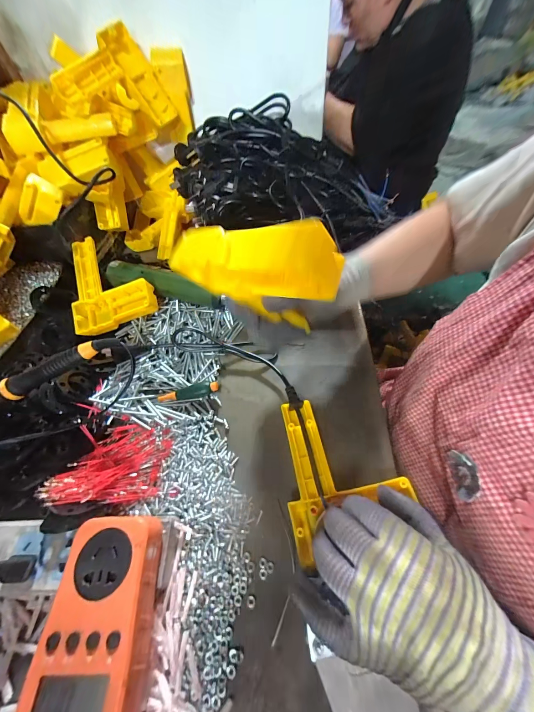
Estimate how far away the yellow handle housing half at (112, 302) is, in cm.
37.2
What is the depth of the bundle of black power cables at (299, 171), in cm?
41.6
